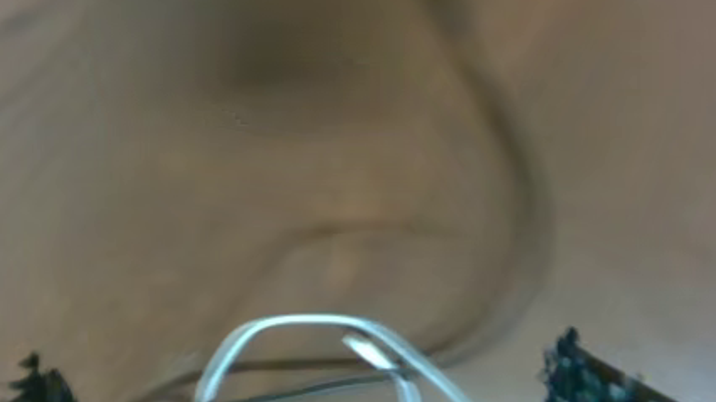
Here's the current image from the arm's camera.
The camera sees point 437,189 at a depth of 28.0 cm.
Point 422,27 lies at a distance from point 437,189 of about 8.4 cm.
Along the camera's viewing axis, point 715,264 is 25.7 cm out.
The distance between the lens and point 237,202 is 29.6 cm.
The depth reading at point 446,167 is 28.0 cm.
